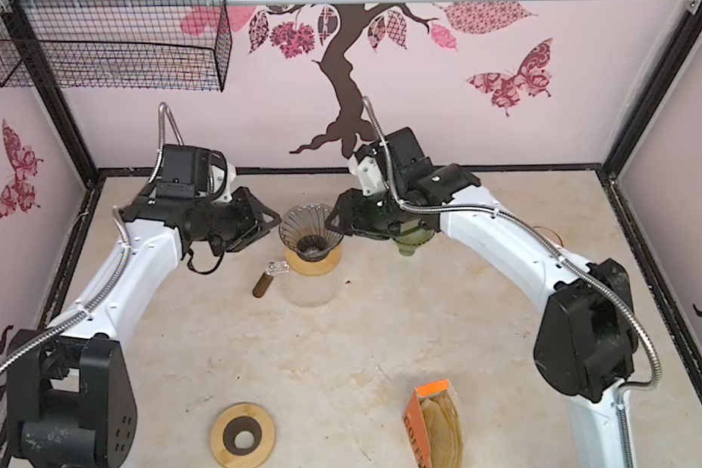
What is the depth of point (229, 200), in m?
0.807
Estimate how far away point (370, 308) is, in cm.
102.1
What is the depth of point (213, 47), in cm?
83.5
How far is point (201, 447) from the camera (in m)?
0.851
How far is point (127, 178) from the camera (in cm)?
123.8
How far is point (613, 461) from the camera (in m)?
0.617
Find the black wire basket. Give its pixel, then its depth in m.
(156, 45), 0.812 m
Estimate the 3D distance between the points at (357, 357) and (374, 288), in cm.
14.3
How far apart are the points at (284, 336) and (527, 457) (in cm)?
43.5
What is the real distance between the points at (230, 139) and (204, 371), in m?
0.519
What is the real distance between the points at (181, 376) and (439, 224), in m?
0.524
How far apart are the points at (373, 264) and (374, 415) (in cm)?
29.5
